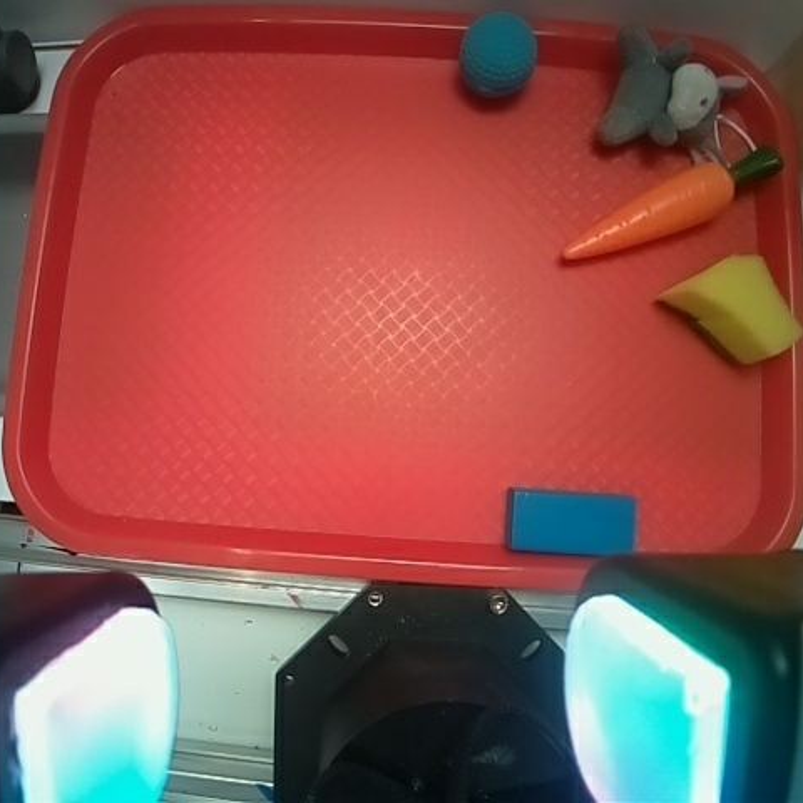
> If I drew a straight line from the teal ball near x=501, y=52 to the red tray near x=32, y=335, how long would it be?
27.4 cm.
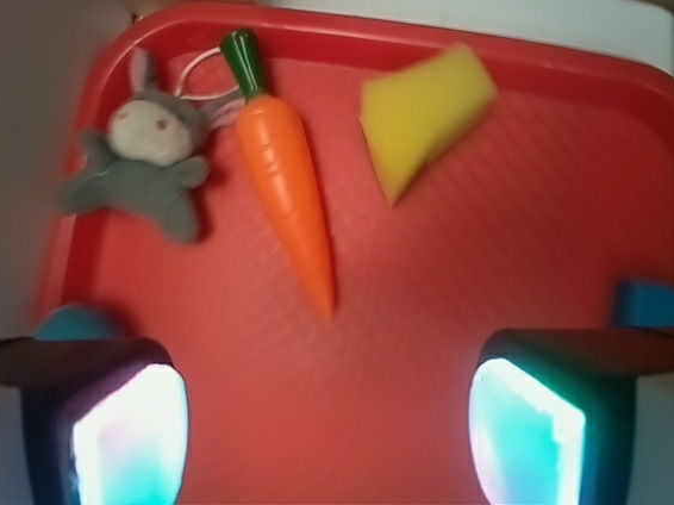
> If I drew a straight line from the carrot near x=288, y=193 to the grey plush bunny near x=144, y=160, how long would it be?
6.2 cm.
